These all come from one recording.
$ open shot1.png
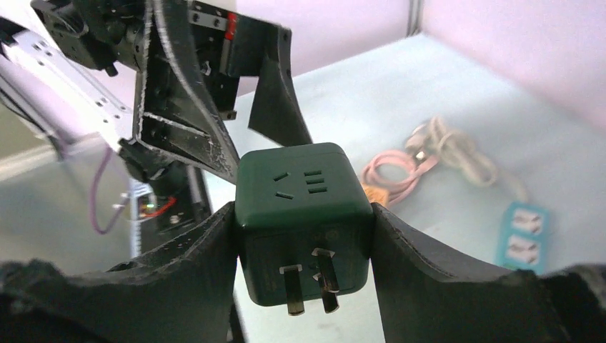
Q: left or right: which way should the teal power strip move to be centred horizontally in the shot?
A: left
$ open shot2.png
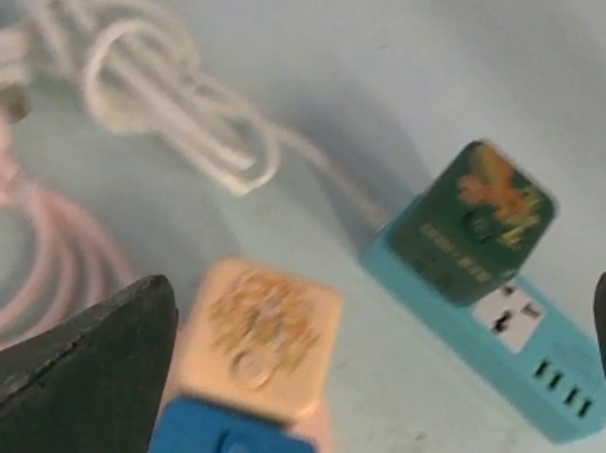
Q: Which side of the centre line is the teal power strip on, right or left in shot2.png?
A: right
